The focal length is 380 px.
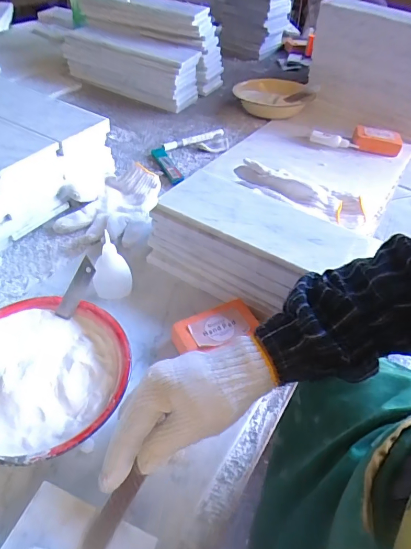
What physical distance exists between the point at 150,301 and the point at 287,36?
108.0 cm

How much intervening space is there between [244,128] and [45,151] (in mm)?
468

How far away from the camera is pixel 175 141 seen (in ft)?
2.470

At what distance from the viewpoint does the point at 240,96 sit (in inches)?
34.34

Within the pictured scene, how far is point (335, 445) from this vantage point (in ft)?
1.551

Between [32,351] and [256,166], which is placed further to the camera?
[256,166]

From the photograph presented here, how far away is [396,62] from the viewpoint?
0.774 meters

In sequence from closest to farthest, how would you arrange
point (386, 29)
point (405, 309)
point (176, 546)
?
point (405, 309) < point (176, 546) < point (386, 29)

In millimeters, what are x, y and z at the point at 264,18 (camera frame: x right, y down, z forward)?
(163, -702, 1054)

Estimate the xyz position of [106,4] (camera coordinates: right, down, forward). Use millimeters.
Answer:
(-206, -561, 801)

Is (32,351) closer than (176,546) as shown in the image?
No

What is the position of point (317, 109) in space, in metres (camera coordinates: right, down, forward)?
(0.256, -0.378, 0.879)

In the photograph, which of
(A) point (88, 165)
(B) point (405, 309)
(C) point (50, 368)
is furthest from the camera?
(A) point (88, 165)

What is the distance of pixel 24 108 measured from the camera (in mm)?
590

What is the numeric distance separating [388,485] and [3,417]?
0.318m

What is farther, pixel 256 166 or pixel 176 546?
pixel 256 166

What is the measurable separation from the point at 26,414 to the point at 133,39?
0.794 meters

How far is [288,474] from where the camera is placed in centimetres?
52.4

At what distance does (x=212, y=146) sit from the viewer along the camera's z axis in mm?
760

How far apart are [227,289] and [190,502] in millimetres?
232

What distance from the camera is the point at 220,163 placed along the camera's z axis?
0.724m

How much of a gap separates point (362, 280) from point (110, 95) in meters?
0.771

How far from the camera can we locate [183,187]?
49.7 cm
